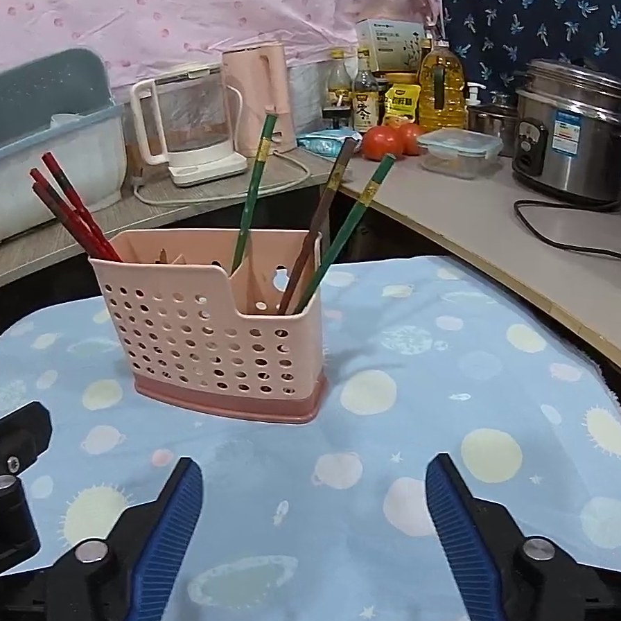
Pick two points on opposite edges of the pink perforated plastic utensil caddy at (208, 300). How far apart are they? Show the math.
True size ≈ 15.9 cm
Edge pixels: (208, 229), (208, 412)
Apparent size = 412 - 229 = 183 px
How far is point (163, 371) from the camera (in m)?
0.366
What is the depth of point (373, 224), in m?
0.879
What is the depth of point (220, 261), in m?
0.346
